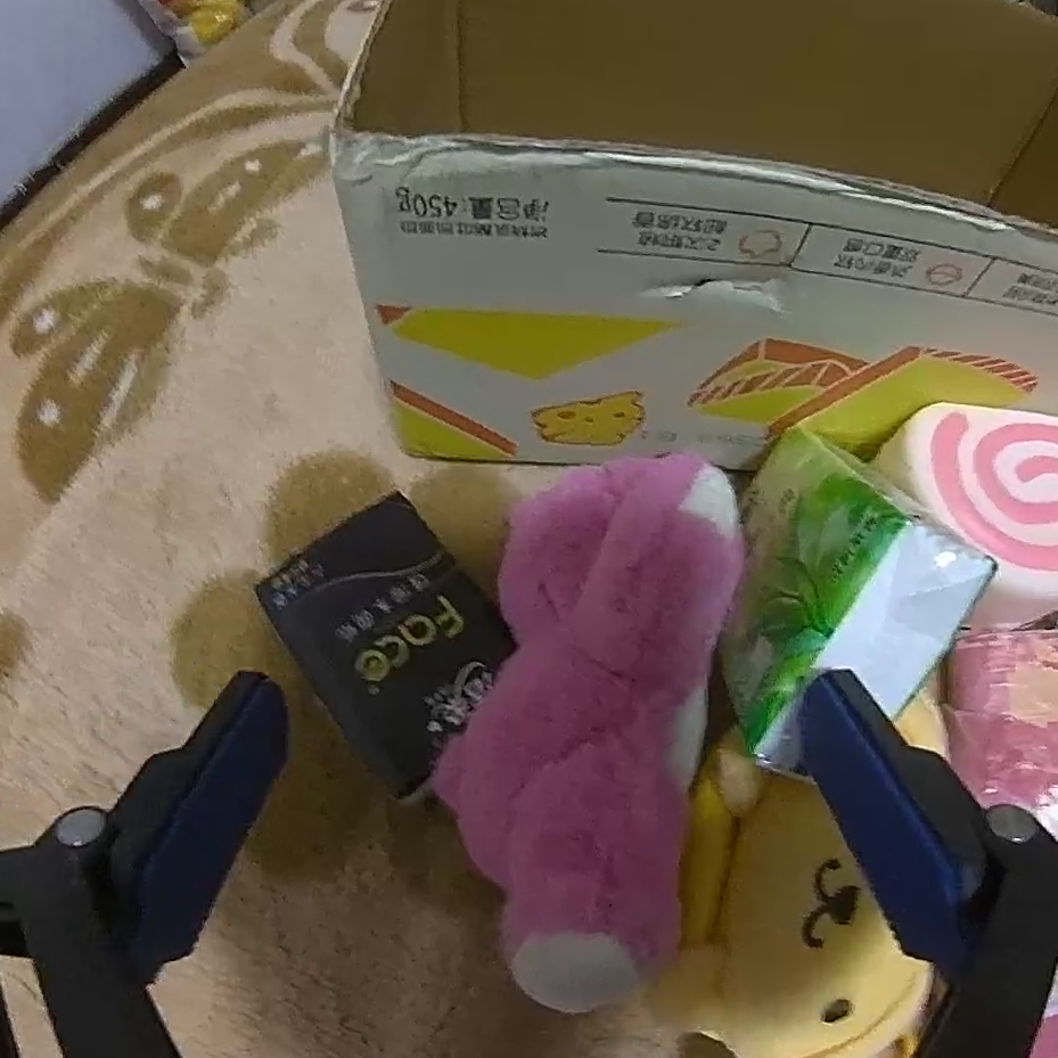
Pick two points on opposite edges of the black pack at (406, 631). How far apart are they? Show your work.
Actual span ≈ 4.6 cm
Edge pixels: (319, 700), (474, 579)
Span in pixels = √((474 − 319)² + (700 − 579)²) = 197 px
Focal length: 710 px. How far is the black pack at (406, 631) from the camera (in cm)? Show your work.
Depth = focal length × actual span ÷ span in pixels = 710 × 4.6 ÷ 197 = 16.6 cm
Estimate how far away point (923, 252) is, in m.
0.112
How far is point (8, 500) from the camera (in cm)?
19.9
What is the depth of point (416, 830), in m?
0.151
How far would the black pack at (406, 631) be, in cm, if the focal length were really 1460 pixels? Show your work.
Depth = focal length × actual span ÷ span in pixels = 1460 × 4.6 ÷ 197 = 34.1 cm
